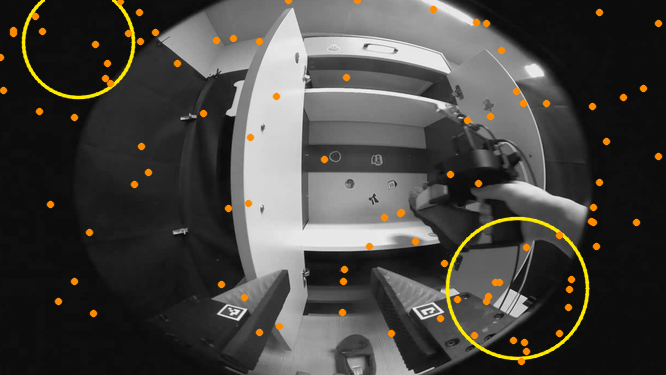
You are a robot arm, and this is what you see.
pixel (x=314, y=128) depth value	64.9 cm
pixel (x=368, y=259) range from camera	63.1 cm
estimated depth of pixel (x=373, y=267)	56.8 cm
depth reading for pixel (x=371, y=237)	45.2 cm
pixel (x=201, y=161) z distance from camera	72.1 cm
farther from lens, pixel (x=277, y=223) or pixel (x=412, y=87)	pixel (x=412, y=87)
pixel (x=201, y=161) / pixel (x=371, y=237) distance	91.6 cm
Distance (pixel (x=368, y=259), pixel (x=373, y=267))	6.4 cm
